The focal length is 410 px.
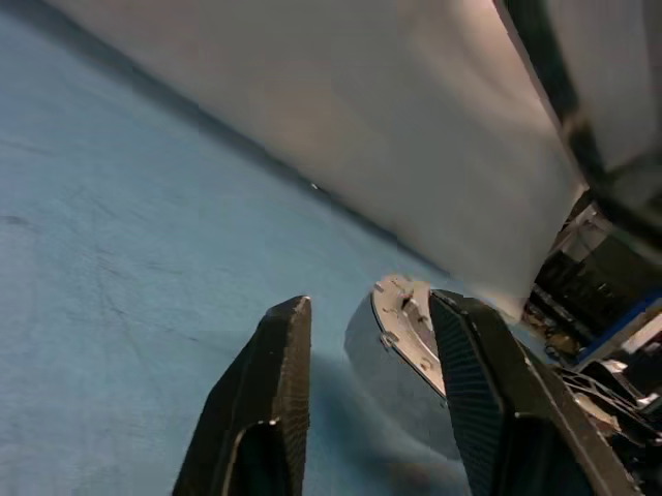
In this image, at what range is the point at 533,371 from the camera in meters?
0.069

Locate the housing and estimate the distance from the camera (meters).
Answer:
[398, 357], 0.163 meters

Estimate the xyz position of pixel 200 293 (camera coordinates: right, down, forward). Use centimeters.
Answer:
(-7.4, 2.5, 23.5)

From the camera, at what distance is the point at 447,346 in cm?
8.9

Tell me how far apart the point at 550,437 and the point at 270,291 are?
25.3 cm

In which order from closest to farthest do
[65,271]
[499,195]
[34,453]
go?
[34,453] → [65,271] → [499,195]

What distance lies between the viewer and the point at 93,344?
0.516ft

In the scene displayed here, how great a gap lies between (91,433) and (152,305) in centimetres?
7.5

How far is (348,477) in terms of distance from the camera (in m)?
0.195

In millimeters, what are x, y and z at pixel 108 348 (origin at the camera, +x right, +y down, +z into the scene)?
(-87, 38, 160)

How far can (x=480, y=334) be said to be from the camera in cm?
7.6

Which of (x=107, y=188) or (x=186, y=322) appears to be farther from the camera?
(x=107, y=188)

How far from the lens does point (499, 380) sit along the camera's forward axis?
0.067 metres

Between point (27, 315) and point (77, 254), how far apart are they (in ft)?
0.154

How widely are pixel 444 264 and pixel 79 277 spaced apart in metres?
0.767

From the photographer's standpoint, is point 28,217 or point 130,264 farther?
point 130,264

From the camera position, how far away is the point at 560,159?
0.834 metres

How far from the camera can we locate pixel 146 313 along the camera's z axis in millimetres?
192
